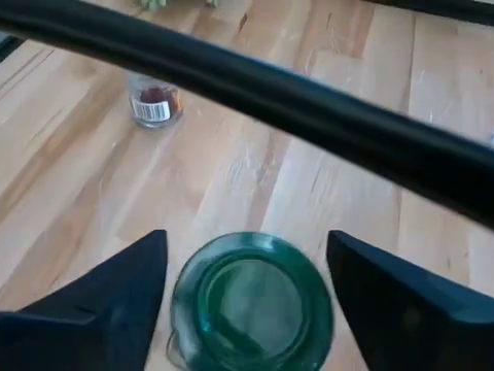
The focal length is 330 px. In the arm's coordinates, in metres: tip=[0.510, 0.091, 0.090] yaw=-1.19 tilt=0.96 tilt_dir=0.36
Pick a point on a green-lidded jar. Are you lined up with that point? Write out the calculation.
Green-lidded jar: pixel (250, 301)
Spot straight below the gripper: (249, 243)
Error right in the picture ≈ -0.002 m
Error up in the picture ≈ -0.022 m
Picture right, in the arm's axes = (cos(yaw), sin(yaw)) = (cos(-1.19), sin(-1.19)) = (0.372, -0.928)
Picture up, in the arm's axes = (-sin(yaw), cos(yaw)) = (0.928, 0.372)
Move = error right × picture right + error up × picture up = -0.002 × (0.372, -0.928) + (-0.022) × (0.928, 0.372) = (-0.021, -0.006) m
New position = tip + move = (0.510, 0.091) + (-0.021, -0.006) = (0.489, 0.085) m
Distance to move = √((-0.021)² + (-0.006)²) = 0.022 m
Lined up (within 0.02 m)? 0.022 ≥ 0.02, so no
